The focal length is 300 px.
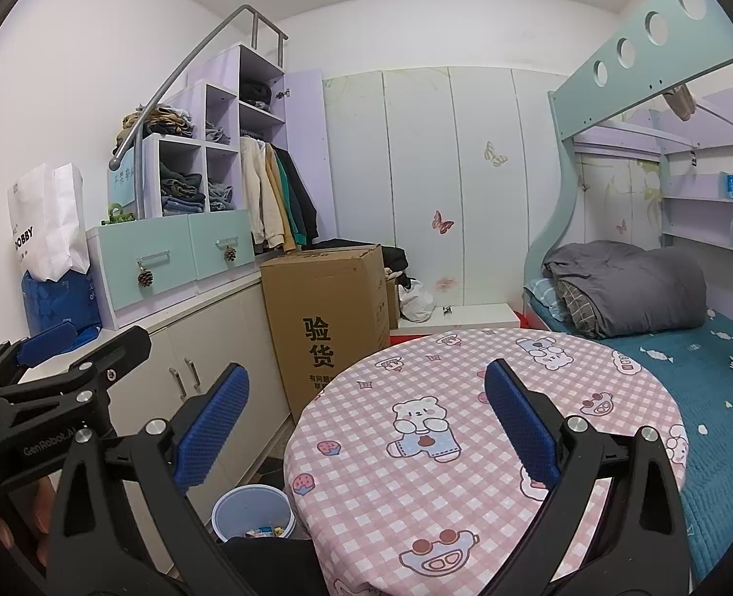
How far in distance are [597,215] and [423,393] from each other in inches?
68.20

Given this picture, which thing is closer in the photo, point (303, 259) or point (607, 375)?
point (607, 375)

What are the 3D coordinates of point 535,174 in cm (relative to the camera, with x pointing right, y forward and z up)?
(97.2, 140.8, 69.2)

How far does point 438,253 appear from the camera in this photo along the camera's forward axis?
5.481 ft

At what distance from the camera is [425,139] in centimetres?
149.4

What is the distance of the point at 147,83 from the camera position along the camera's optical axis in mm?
837

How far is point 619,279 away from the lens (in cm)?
92.2

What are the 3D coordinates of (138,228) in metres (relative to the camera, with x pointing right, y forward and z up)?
(-0.674, 0.675, 0.192)

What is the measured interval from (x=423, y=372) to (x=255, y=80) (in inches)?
72.63

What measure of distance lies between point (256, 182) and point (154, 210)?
0.537 metres

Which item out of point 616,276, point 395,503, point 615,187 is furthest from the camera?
point 615,187

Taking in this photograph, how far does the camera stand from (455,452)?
303 millimetres

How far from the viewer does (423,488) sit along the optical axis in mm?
257

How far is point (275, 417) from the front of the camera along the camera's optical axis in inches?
48.49

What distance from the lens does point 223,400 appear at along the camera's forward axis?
0.290 feet

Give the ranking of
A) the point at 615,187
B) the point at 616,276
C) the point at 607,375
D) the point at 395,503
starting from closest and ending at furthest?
1. the point at 395,503
2. the point at 607,375
3. the point at 616,276
4. the point at 615,187

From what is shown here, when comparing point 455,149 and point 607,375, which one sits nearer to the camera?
point 607,375

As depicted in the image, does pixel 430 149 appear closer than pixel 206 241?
No

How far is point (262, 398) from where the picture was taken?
1.153 m

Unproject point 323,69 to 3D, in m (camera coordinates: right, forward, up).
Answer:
(-0.273, 1.469, 1.435)

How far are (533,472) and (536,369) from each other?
441 mm

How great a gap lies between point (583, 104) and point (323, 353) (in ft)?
5.446

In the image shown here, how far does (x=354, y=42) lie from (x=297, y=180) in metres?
1.029
